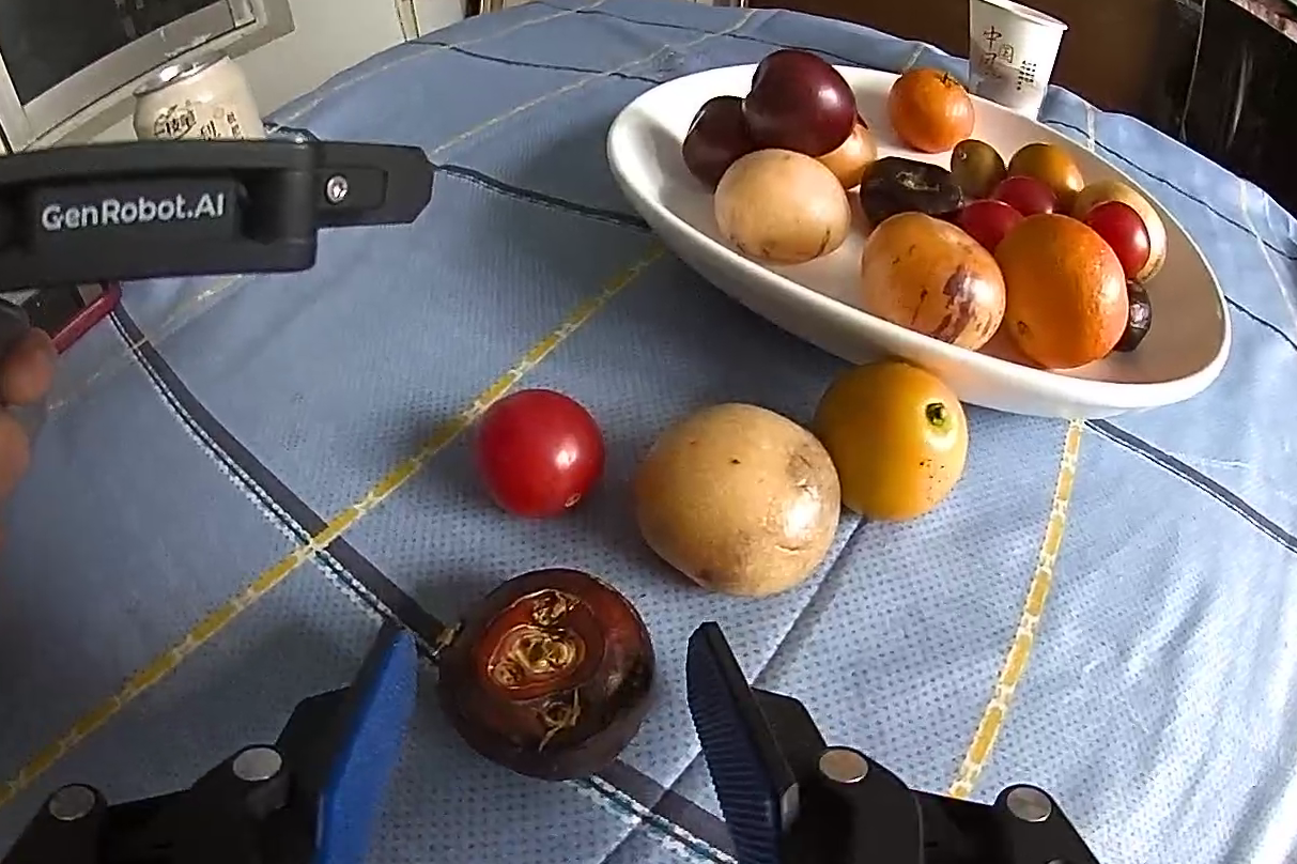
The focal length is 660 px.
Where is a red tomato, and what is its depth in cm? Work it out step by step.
Location: (538, 451)
Edge pixels: (539, 388), (539, 519)
Span in the image = 519 - 388 = 131 px
Real span ~ 3.0 cm
Distance = focal length * real span / span in the image = 660 * 3.0 / 131 = 15.1 cm
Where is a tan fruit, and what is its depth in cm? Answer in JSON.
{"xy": [737, 497], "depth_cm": 12.5}
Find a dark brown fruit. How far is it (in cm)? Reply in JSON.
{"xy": [546, 685], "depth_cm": 11.3}
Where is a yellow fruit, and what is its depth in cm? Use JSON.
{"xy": [891, 440], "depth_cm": 12.5}
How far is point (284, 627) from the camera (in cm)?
14.8
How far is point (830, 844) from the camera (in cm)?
6.5
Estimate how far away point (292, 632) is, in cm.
14.7
